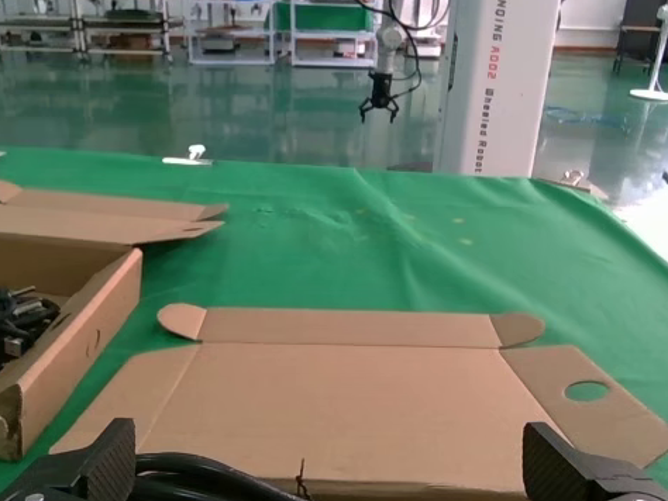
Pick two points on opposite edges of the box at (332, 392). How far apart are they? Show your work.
Physical size ≈ 33.6 cm
Opposite edges: (134, 358), (666, 451)
Size in the image = sqrt((666 - 134)^2 + (451 - 358)^2) = 540 px
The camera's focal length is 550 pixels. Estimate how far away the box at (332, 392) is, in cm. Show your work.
Distance from the camera = focal length * physical size / size in the image = 550 * 33.6 / 540 = 34.2 cm
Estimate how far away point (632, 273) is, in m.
0.574
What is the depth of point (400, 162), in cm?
263.9
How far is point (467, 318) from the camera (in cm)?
46.2
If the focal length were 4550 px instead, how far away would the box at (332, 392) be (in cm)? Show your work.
Distance from the camera = focal length * physical size / size in the image = 4550 * 33.6 / 540 = 283.1 cm
